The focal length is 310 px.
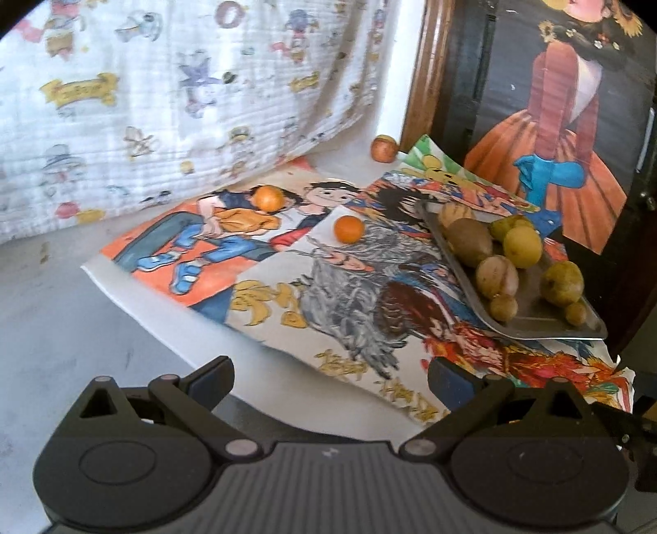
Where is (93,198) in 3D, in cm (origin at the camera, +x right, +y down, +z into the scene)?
(-21.4, -7.7, 20.4)

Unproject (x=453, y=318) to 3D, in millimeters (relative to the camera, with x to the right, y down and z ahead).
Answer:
(105, 29, 246)

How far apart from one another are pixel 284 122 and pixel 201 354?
1.092ft

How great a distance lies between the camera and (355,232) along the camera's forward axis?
31.9 cm

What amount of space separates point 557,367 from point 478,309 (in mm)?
96

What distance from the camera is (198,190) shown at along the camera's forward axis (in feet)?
1.035

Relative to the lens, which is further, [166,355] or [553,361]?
[553,361]

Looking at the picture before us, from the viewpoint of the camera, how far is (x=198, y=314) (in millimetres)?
206

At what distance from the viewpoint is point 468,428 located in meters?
0.063

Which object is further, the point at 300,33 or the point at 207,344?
the point at 300,33

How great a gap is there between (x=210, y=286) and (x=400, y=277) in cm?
16.8

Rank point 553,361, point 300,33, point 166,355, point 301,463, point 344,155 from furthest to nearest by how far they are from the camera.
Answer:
point 344,155 > point 300,33 > point 553,361 > point 166,355 > point 301,463

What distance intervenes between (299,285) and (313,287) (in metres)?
0.012

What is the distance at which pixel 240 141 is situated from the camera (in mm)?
323

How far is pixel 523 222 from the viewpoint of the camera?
0.363 m

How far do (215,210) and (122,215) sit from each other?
0.122m

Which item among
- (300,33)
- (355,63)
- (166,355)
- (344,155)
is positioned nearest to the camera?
(166,355)

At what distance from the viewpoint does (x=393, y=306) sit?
0.770ft

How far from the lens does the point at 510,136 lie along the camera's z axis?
756 mm

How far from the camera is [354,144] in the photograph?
0.669m

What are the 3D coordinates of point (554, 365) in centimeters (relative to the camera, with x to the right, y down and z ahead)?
(20.0, 7.2, 21.1)

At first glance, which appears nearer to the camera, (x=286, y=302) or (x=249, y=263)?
(x=286, y=302)

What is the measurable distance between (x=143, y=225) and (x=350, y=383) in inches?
10.60
